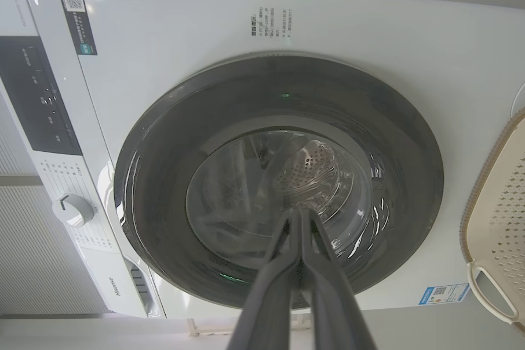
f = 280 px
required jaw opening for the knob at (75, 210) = 5 centimetres
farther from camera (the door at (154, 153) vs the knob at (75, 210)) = The knob
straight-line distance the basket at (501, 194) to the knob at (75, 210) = 69 centimetres
